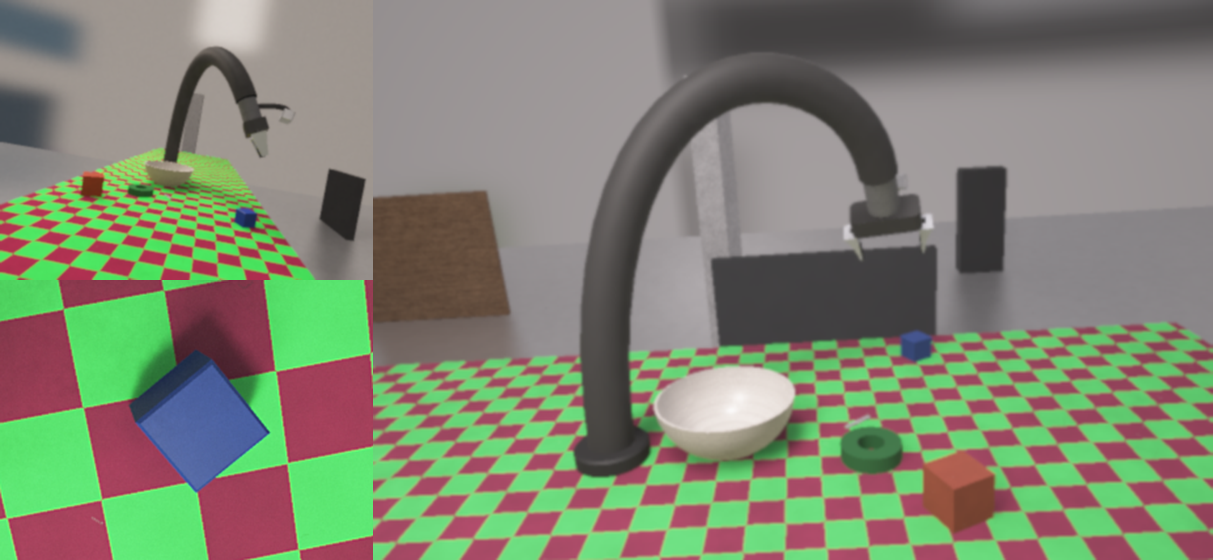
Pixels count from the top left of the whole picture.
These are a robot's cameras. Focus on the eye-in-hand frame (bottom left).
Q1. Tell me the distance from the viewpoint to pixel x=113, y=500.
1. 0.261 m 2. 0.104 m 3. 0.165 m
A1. 1

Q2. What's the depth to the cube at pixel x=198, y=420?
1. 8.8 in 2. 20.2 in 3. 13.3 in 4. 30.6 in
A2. 1

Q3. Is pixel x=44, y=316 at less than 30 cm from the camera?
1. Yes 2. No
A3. 1

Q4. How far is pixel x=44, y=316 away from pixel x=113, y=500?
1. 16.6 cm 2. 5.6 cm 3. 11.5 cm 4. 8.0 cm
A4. 4

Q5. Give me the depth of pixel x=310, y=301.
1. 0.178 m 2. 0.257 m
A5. 2

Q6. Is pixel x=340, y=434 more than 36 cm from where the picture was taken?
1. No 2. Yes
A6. 1

